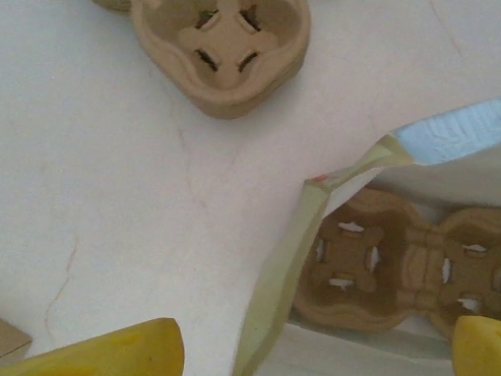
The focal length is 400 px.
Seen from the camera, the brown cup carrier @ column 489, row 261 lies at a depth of 0.349 metres.
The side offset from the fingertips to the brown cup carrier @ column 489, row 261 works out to 0.154 metres to the right.
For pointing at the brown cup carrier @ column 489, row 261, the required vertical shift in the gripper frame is down.
